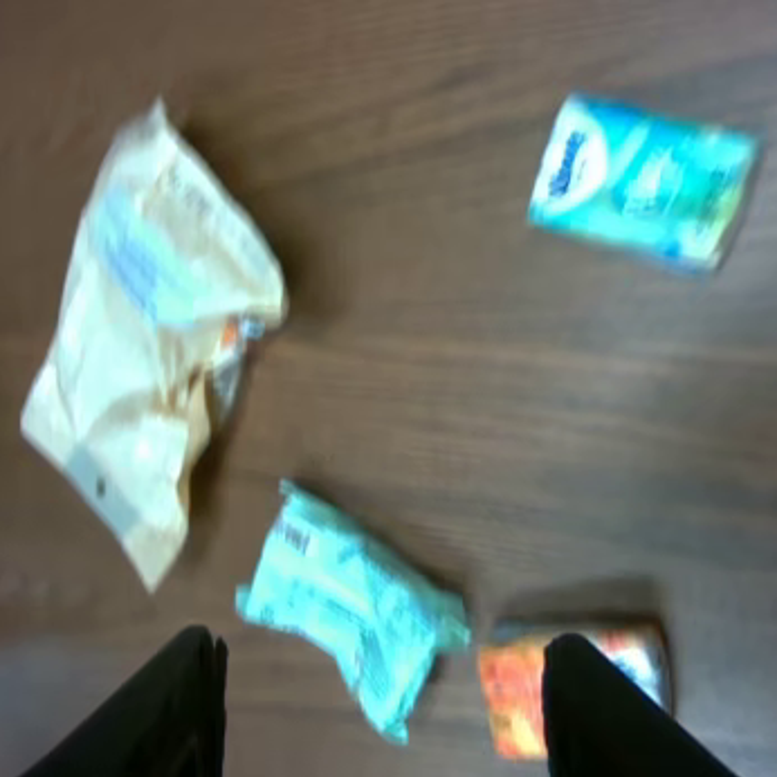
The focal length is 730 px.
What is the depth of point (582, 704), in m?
0.076
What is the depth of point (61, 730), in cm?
48.4
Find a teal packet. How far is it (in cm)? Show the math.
Location: (641, 189)
Opposite edges: (547, 152), (740, 210)
Apparent span = √((740 − 547)² + (210 − 152)²) = 202 px
True span ≈ 7.5 cm
Distance from the camera = focal length × true span ÷ apparent span = 730 × 7.5 ÷ 202 = 27.1 cm
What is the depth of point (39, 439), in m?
0.445
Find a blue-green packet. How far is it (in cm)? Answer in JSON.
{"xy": [335, 593], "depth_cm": 35.3}
